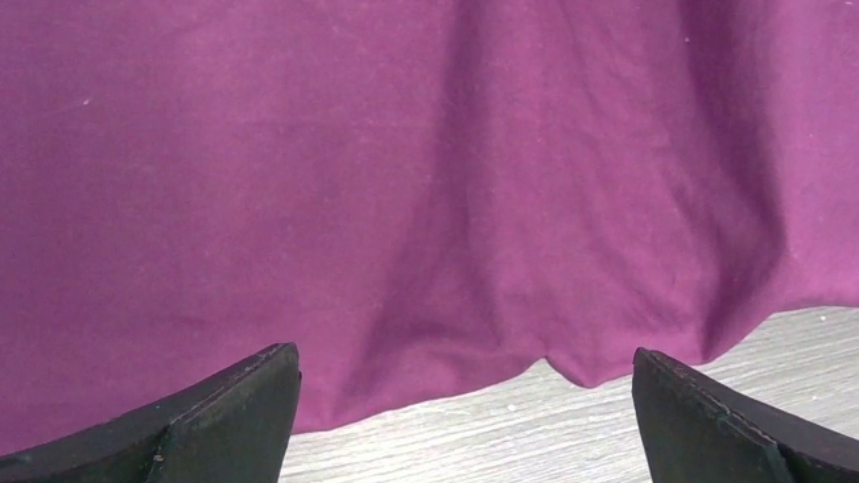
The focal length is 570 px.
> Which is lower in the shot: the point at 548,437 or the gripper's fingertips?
the point at 548,437
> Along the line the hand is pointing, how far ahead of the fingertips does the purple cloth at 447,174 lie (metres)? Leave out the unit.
0.133
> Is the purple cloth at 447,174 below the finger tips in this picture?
no
